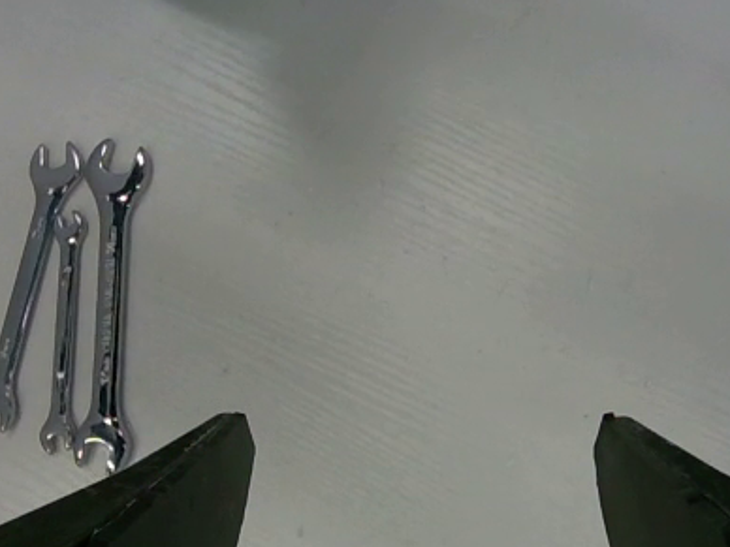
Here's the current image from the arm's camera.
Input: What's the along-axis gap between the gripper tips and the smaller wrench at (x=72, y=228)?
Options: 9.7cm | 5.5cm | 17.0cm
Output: 17.0cm
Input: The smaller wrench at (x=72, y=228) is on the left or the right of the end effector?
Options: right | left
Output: left
